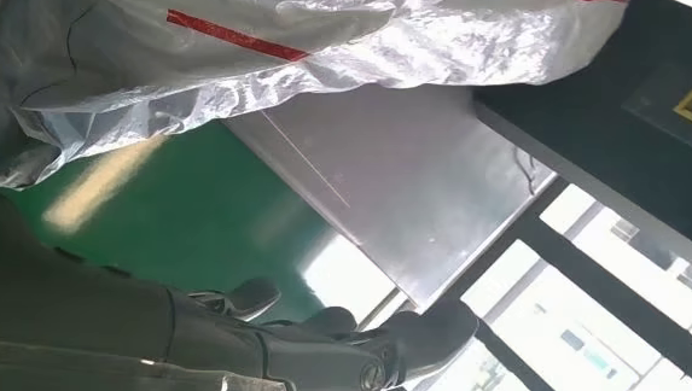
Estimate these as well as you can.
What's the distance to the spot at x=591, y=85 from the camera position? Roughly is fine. 14 inches
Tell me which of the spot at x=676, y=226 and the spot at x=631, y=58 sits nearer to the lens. The spot at x=676, y=226
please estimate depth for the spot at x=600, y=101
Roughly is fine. 14 inches
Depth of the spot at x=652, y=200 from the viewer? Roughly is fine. 12 inches
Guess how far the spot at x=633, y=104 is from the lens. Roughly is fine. 13 inches
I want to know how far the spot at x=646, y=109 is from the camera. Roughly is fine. 13 inches
